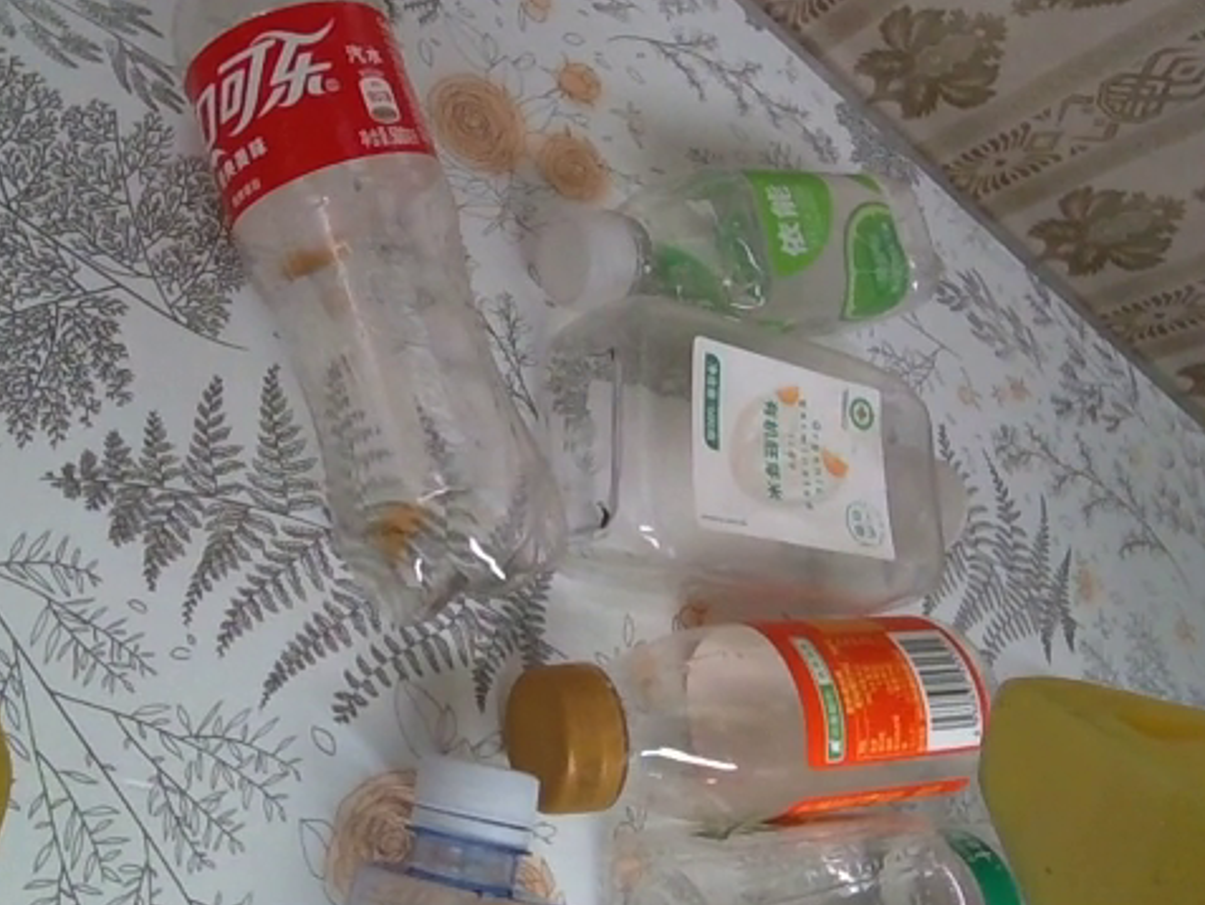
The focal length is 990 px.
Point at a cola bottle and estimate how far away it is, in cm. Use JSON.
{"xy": [334, 243], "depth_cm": 25.5}
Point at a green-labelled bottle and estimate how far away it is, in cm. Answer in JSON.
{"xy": [769, 243], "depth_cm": 33.1}
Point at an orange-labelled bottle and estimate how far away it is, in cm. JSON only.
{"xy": [794, 693], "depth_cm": 28.3}
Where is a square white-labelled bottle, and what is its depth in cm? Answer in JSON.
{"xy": [769, 466], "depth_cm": 31.1}
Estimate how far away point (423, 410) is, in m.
0.26
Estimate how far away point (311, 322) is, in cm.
25.8
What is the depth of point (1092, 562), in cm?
46.9
